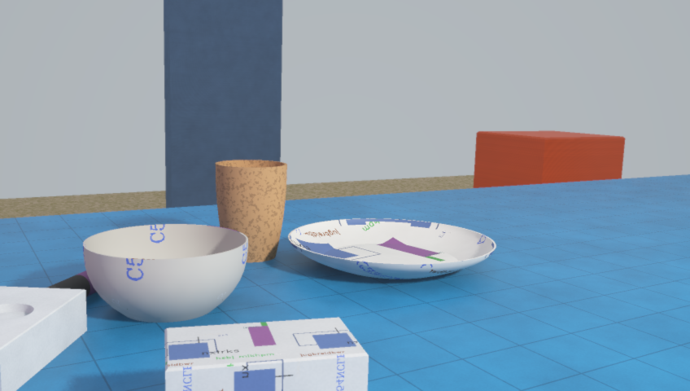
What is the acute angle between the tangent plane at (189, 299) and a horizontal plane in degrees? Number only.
61
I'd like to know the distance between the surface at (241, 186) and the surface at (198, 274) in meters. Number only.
0.13
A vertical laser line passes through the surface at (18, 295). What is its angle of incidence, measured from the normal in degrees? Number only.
0
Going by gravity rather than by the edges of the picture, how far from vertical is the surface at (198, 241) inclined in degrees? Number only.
8
